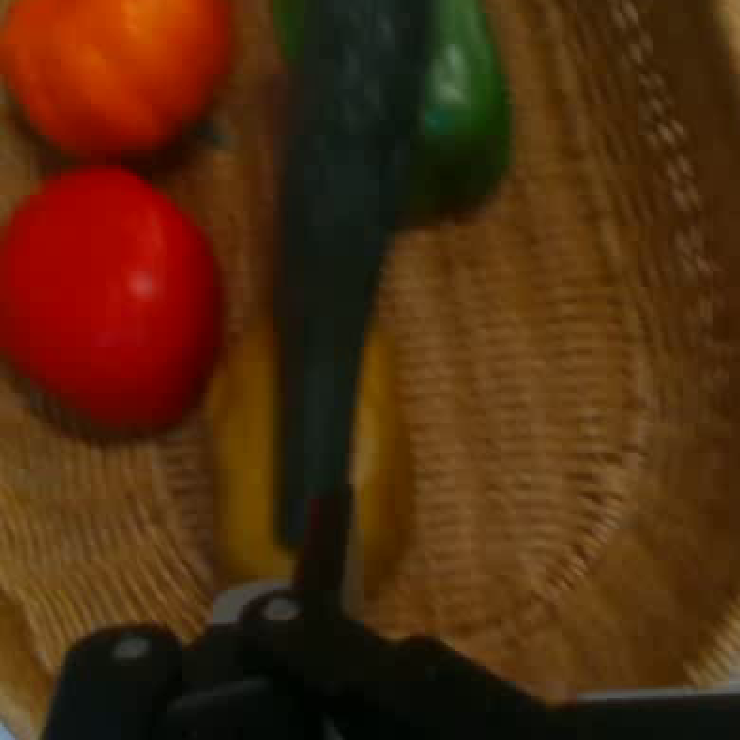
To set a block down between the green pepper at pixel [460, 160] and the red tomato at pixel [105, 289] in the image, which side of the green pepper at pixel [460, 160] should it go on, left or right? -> left
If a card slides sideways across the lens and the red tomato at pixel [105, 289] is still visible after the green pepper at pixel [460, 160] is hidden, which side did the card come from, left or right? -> right
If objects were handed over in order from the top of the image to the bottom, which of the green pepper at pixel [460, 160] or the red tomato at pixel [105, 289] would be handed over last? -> the red tomato
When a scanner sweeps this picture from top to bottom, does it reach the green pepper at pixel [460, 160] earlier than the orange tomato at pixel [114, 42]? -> no
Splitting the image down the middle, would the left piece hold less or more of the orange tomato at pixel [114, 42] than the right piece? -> more
